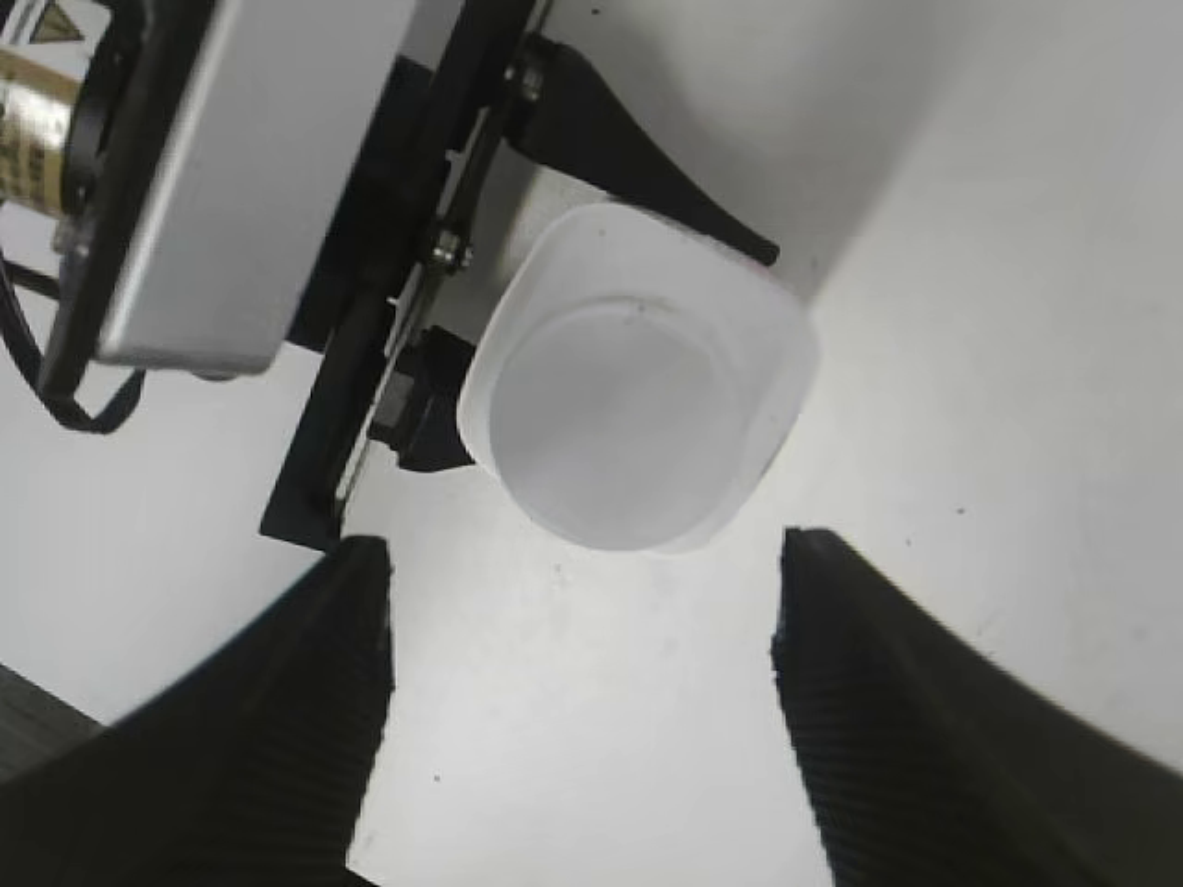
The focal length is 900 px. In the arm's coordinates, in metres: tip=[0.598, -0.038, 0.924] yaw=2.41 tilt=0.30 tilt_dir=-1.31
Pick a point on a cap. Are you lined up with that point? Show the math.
Cap: pixel (610, 416)
Spot straight below the gripper: (611, 552)
Error right in the image ≈ 0.000 m
Error up in the image ≈ 0.021 m
Image right, in the arm's axes = (cos(yaw), sin(yaw)) = (cos(2.41), sin(2.41)) = (-0.744, 0.668)
Image up, in the arm's axes = (-sin(yaw), cos(yaw)) = (-0.668, -0.744)
Move = error right × image right + error up × image up = 0.000 × (-0.744, 0.668) + 0.021 × (-0.668, -0.744) = (-0.014, -0.016) m
New position = tip + move = (0.598, -0.038) + (-0.014, -0.016) = (0.584, -0.054) m
Length of the move = √((-0.014)² + (-0.016)²) = 0.021 m
Lined up (within 0.02 m)? 0.021 ≥ 0.02, so no
